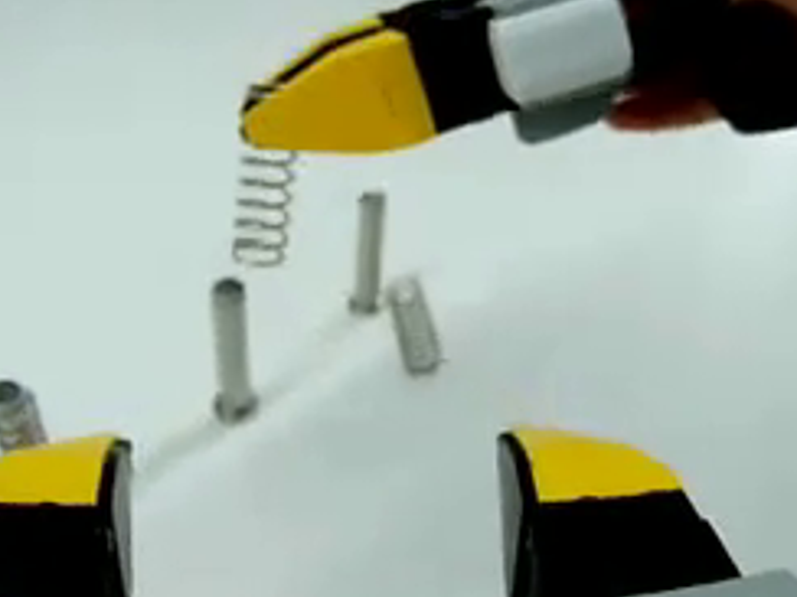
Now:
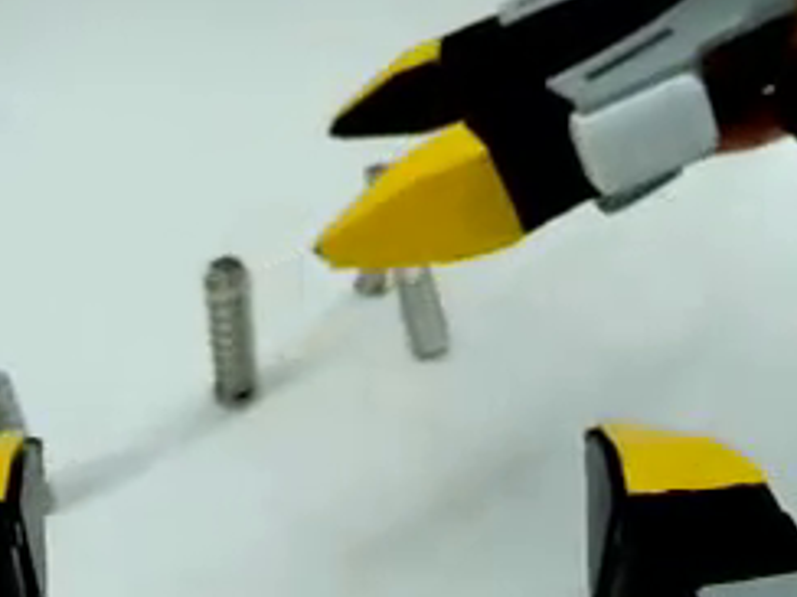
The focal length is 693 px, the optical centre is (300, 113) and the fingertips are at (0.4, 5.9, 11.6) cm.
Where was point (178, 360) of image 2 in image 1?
[182, 377]
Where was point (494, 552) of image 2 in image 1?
[487, 553]
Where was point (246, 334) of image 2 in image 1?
[247, 352]
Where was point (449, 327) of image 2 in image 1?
[440, 343]
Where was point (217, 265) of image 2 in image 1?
[220, 286]
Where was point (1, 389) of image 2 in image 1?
[26, 405]
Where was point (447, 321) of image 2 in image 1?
[438, 337]
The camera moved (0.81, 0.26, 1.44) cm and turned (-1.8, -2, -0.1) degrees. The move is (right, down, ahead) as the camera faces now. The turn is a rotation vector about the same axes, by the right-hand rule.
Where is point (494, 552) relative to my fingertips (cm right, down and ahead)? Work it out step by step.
Same point in image 1: (487, 553)
Lens distortion: too large to triangulate
Depth by eye ≈ 16.8 cm
Right of the camera ≈ 5.7 cm
Down from the camera ≈ 12.9 cm
Offset = (right, down, depth) - fingertips = (5.7, 12.9, 16.8) - (0.4, 5.9, 11.6) = (5.3, 7.0, 5.2) cm
Between the fingers? no
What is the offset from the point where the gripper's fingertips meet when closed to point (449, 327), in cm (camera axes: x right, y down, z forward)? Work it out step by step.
Same point in image 1: (440, 343)
Lens distortion: too large to triangulate
Depth by eye ≈ 26.8 cm
Right of the camera ≈ 6.0 cm
Down from the camera ≈ 8.7 cm
Offset = (right, down, depth) - fingertips = (6.0, 8.7, 26.8) - (0.4, 5.9, 11.6) = (5.6, 2.8, 15.2) cm
Between the fingers? no
